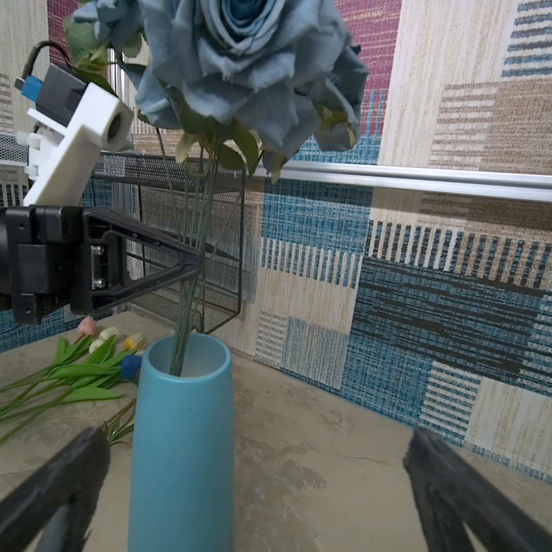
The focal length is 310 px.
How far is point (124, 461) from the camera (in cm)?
41.1
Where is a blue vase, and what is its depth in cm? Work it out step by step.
Pixel: (183, 434)
Endpoints: (132, 442), (234, 443)
Apparent span = sqrt((234 - 132)**2 + (443 - 442)**2) = 102 px
True span ~ 7.9 cm
Depth = focal length * true span / apparent span = 310 * 7.9 / 102 = 24.0 cm
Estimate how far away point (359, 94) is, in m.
0.184
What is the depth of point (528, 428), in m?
0.470
